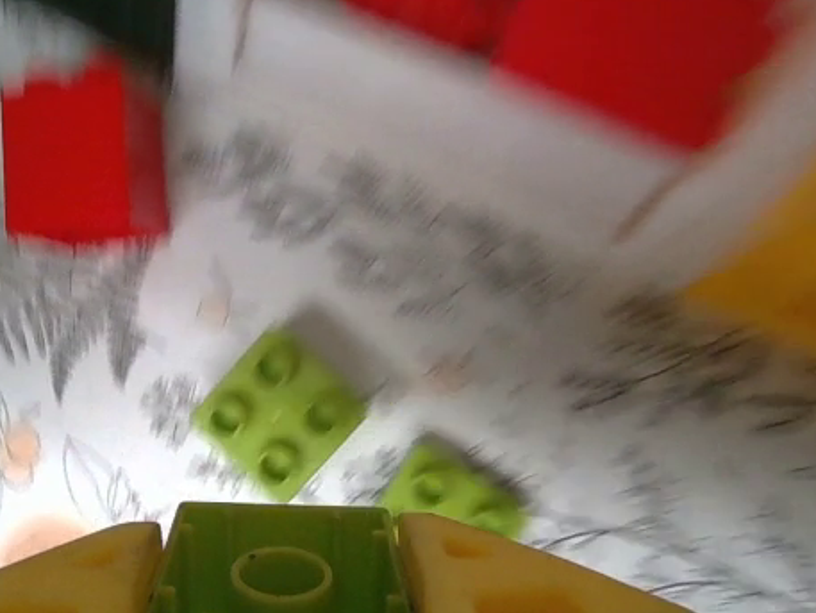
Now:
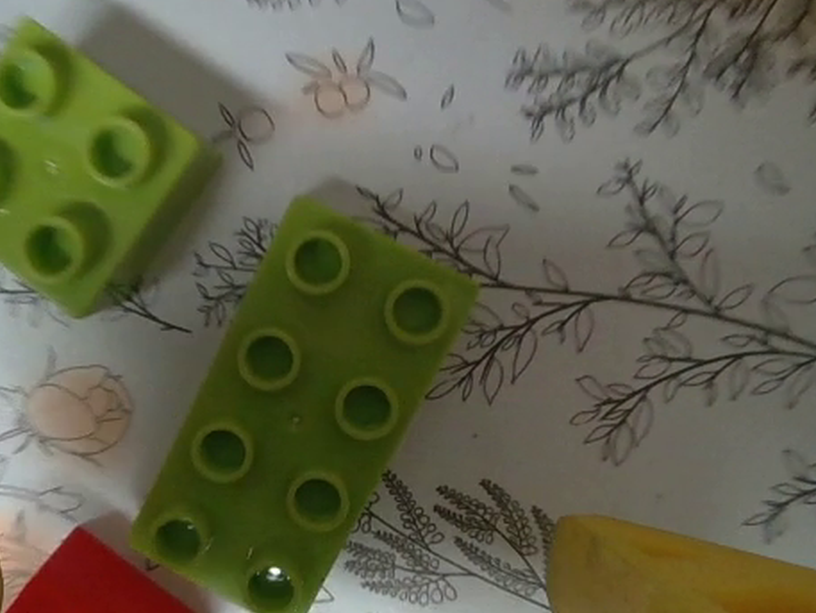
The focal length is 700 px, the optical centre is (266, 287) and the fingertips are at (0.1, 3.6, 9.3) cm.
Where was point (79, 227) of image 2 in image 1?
[288, 454]
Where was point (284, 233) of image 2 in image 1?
[407, 463]
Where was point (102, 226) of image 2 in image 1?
[301, 455]
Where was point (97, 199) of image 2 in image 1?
[299, 437]
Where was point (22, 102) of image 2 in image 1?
[265, 376]
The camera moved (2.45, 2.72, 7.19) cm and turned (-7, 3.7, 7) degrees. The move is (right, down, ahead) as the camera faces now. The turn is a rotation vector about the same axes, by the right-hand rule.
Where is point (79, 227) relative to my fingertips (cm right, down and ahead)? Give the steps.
In image 1: (288, 454)
Lens distortion: small
Corrected for the turn = (288, 454) rotated by (7, -3.7, -7) degrees = (257, 365)
Disparity in x = 257 - 79 = 178 px
Pixels from centre = 257 - 266 = -9 px
Depth = (focal length × move right - pixels from centre × move ahead) / disparity = (700 × 2.45 - (-9) × 7.19) / 178 = (1715 - (-64.71)) / 178 = 1779.71 / 178 = 10.0 cm
Right of the camera = (x - centre x) × depth / focal length = (79 - 266) × 10.0 / 700 = -2.7 cm
Down from the camera = (y - centre y) × depth / focal length = (227 - 287) × 10.0 / 700 = -0.9 cm
From the fingertips = (right, down, depth) - fingertips = (-2.7, -0.9, 10.0) - (0.1, 3.6, 9.3) = (-2.8, -4.5, 0.7) cm
Between the fingers? no
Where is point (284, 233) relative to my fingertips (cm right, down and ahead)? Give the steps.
In image 1: (407, 463)
Lens distortion: small
Corrected for the turn = (407, 463) rotated by (7, -3.7, -7) degrees = (373, 358)
Disparity in y = 358 - 233 = 125 px
Pixels from centre = 358 - 287 = 71 px
Depth = (focal length × move down - pixels from centre × move ahead) / disparity = (700 × 2.72 - 71 × 7.19) / 125 = (1904 - 510.49) / 125 = 1393.51 / 125 = 11.1 cm
Right of the camera = (x - centre x) × depth / focal length = (284 - 266) × 11.1 / 700 = 0.3 cm
Down from the camera = (y - centre y) × depth / focal length = (233 - 287) × 11.1 / 700 = -0.9 cm
From the fingertips = (right, down, depth) - fingertips = (0.3, -0.9, 11.1) - (0.1, 3.6, 9.3) = (0.2, -4.5, 1.8) cm
Between the fingers? no
